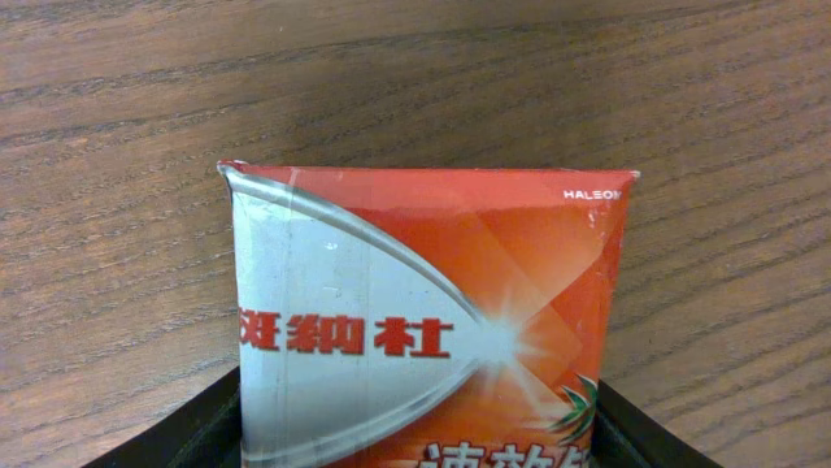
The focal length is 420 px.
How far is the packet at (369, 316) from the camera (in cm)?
6.5
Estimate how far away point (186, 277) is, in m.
0.102
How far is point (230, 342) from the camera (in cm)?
10.4
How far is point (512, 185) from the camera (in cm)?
6.4
